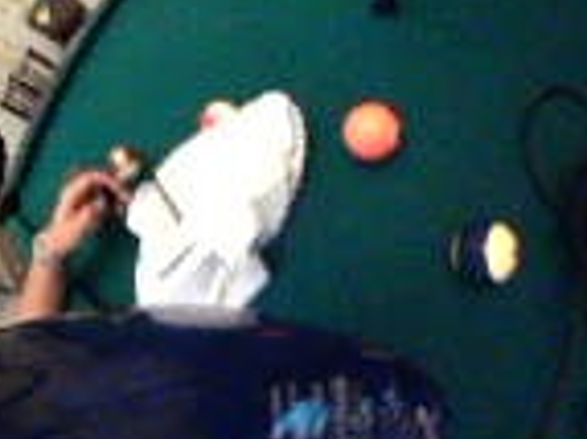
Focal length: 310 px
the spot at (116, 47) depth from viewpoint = 68.3 cm.
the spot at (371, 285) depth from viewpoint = 30.7 cm.
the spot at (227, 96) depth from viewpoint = 44.1 cm.
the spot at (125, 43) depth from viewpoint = 66.6 cm.
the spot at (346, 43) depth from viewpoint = 38.1 cm.
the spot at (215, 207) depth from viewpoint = 33.6 cm.
